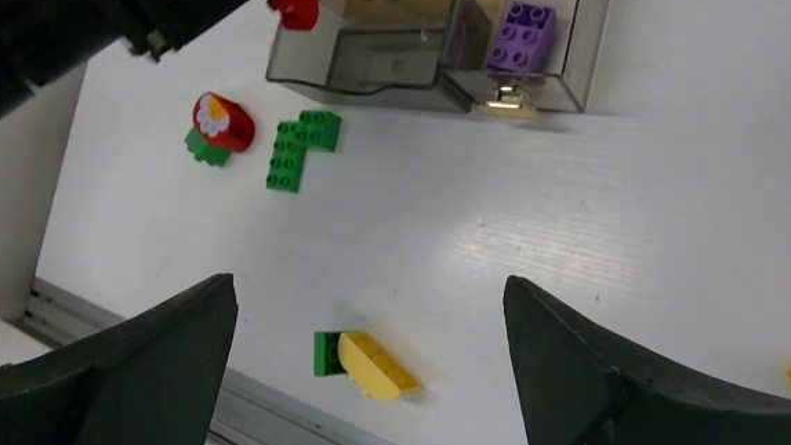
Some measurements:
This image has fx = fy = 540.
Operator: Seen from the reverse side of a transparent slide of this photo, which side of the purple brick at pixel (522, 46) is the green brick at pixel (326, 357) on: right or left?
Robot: Right.
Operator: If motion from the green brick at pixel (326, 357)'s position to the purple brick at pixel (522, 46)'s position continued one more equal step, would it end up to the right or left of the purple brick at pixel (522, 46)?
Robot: Right.
